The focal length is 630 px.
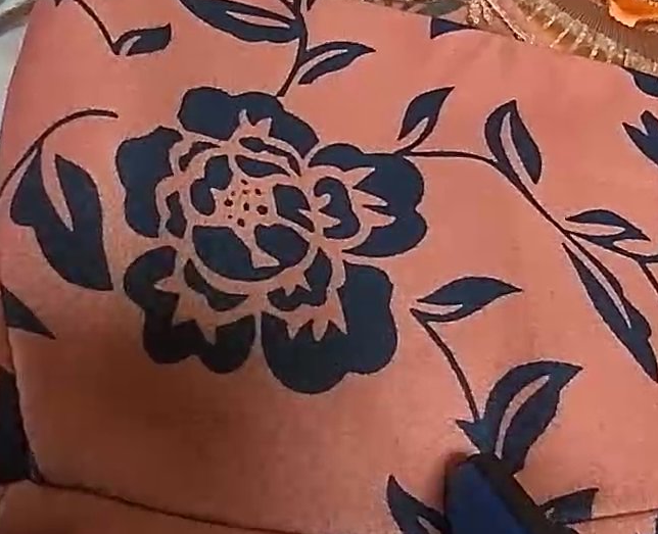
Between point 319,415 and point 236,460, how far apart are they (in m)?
0.018

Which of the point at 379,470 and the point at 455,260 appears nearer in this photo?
the point at 379,470

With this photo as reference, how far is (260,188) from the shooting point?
0.139 m

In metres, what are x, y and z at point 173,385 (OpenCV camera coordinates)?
(-0.028, 0.021, 0.108)

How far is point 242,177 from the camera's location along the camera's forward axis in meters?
0.139

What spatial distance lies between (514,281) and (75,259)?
0.307 feet

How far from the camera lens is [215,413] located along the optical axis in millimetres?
109

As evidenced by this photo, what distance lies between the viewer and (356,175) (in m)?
0.150

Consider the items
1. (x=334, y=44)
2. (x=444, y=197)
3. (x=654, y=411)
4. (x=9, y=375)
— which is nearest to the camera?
(x=9, y=375)

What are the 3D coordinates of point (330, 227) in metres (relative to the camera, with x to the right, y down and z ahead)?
(0.000, -0.009, 0.138)

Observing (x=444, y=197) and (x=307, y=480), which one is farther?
(x=444, y=197)

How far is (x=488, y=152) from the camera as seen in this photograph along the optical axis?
16.0 centimetres

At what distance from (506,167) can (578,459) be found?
0.076 metres

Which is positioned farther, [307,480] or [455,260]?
[455,260]

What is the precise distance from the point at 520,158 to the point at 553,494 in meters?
0.086

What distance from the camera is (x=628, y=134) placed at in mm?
172

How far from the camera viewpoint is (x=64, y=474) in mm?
95

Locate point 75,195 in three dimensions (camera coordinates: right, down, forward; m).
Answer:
(-0.050, -0.015, 0.117)

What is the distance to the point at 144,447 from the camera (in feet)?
0.332

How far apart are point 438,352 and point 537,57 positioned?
11.4cm

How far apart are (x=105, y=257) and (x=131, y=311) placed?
1.2 centimetres

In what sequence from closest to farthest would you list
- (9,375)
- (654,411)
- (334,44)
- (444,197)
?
(9,375), (654,411), (444,197), (334,44)

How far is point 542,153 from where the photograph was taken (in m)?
0.162
